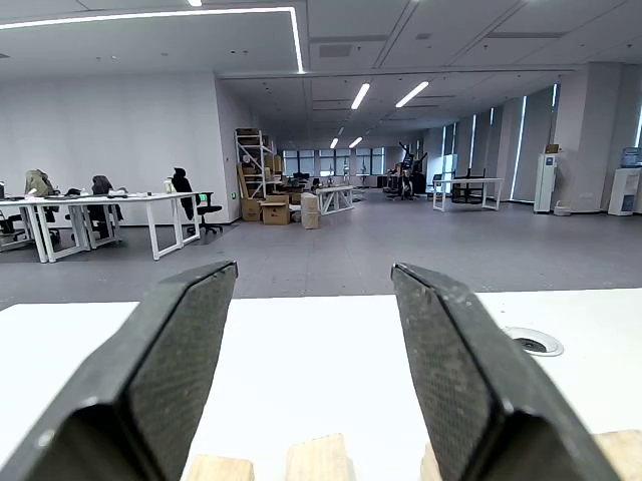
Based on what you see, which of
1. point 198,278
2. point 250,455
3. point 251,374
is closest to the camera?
point 198,278

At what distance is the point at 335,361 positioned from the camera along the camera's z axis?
303mm

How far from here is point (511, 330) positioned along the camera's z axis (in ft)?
1.144

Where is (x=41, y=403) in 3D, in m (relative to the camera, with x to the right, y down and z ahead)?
(-0.238, 0.126, 0.257)

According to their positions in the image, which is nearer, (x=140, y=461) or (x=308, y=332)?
(x=140, y=461)

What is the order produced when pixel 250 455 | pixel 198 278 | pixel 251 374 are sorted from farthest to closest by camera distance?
pixel 251 374
pixel 250 455
pixel 198 278

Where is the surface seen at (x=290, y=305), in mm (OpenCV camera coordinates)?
(-43, 70, 430)

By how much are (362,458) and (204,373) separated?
17.0 centimetres

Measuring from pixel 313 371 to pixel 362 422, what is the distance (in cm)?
7.3

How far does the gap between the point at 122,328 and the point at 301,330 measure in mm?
309

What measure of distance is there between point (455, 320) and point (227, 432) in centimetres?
22.1

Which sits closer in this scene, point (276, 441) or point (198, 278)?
point (198, 278)

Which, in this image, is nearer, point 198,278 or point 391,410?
point 198,278

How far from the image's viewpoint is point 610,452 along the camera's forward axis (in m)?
0.165

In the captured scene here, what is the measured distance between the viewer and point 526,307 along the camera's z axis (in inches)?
15.90

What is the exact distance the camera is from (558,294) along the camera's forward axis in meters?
0.440

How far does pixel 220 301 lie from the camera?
0.087 m

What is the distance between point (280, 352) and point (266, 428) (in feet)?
0.323

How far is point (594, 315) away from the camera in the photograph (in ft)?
1.237

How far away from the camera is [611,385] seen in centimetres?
25.8

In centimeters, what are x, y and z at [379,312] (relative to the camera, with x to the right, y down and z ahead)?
(7.9, 7.5, 40.2)

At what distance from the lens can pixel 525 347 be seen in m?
0.314

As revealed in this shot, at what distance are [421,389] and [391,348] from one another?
261 mm
